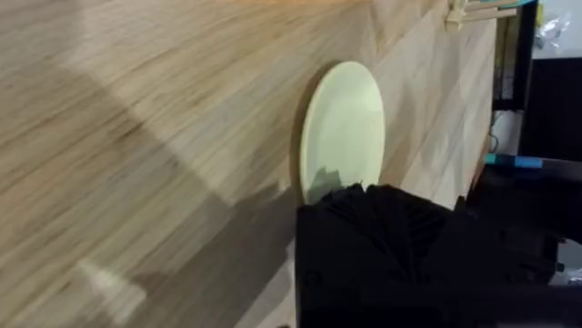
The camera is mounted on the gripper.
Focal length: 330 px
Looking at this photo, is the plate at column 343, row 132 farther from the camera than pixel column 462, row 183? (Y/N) N
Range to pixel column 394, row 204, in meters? The camera is 0.171 m from pixel column 394, row 204.
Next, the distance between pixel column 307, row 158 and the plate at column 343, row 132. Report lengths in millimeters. I get 46 mm.
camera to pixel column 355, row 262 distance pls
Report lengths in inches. It's about 5.2 in away.
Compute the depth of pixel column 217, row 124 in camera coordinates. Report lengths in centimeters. 13.7 cm from the camera.
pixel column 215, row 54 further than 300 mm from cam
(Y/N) N
